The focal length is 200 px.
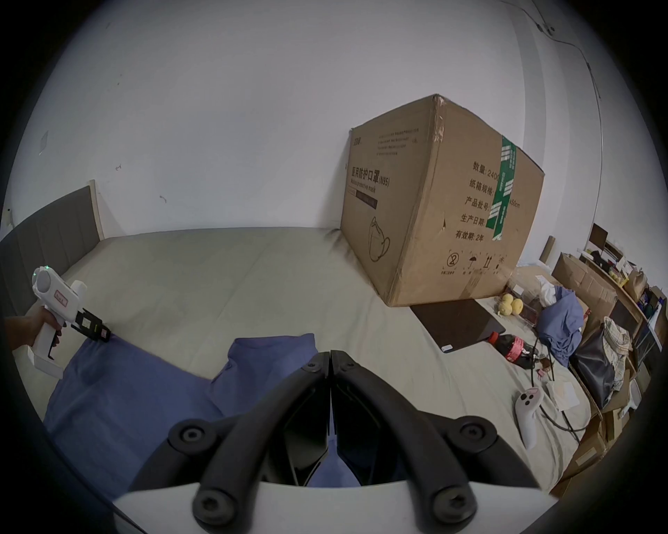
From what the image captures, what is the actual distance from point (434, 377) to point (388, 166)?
0.505 metres

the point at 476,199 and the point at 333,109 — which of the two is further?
the point at 333,109

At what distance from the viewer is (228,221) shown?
0.858 m

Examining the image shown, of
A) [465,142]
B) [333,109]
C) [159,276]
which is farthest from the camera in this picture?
[333,109]

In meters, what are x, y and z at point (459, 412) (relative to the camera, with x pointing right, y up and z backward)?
(0.213, -0.247, -0.232)

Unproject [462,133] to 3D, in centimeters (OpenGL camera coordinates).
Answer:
(26.1, 27.4, -28.5)

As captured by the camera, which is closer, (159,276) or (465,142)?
(465,142)

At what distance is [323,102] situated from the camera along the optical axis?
2.207 ft

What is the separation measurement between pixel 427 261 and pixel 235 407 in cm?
47.1

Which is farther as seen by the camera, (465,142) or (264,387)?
(465,142)

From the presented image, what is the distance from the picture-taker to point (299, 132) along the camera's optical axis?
0.730 meters

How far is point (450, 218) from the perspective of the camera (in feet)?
1.248

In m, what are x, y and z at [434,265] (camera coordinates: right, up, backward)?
(0.242, 0.006, -0.439)

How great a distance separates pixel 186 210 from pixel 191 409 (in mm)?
922

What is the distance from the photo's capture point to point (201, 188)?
74.8 cm

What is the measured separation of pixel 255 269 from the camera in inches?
21.92

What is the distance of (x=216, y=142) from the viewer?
0.663 meters

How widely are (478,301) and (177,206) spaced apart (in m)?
1.344

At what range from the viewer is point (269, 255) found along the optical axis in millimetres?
641

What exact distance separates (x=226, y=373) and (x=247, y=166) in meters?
0.828

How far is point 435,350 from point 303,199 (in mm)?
812

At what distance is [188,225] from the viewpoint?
81.3cm

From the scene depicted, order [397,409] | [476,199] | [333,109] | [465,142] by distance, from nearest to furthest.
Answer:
1. [397,409]
2. [465,142]
3. [476,199]
4. [333,109]
